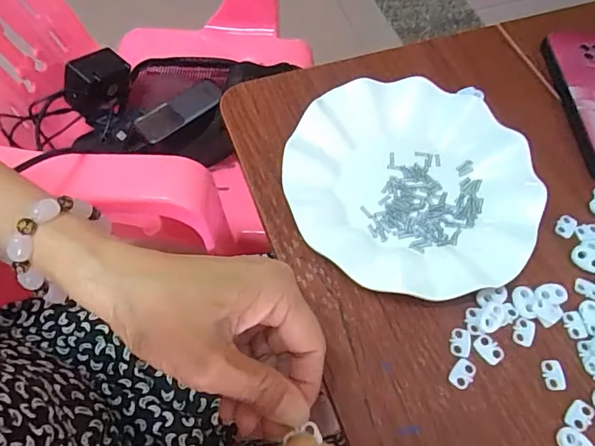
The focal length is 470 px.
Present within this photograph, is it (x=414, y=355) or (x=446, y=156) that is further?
(x=446, y=156)

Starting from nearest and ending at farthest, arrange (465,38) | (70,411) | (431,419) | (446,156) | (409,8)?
(431,419)
(70,411)
(446,156)
(465,38)
(409,8)

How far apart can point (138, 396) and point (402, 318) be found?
22.0 centimetres

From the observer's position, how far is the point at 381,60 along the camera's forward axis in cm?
45.5

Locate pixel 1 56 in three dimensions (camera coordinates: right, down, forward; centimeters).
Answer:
(-36.2, -20.4, 58.1)

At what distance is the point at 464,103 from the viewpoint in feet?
1.31

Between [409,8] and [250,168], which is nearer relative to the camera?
[250,168]

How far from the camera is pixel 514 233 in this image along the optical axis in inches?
13.33

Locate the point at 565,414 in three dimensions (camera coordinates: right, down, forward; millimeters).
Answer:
(166, 119, 294)

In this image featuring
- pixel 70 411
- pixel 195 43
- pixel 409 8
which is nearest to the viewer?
pixel 70 411

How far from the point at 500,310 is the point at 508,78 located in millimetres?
256

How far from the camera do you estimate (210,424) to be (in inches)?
16.01

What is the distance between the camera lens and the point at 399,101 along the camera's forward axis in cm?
39.8

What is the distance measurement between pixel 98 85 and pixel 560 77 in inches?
21.90

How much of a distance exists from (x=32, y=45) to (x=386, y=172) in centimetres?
52.3

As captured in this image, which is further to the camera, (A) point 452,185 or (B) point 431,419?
(A) point 452,185

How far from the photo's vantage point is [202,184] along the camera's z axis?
435 mm

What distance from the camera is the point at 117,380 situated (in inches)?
15.38

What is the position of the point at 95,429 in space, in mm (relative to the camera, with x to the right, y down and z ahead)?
(-144, 147, 338)

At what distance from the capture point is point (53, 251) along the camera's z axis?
22.5 cm

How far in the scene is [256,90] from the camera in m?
0.41

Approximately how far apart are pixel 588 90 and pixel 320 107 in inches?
9.41
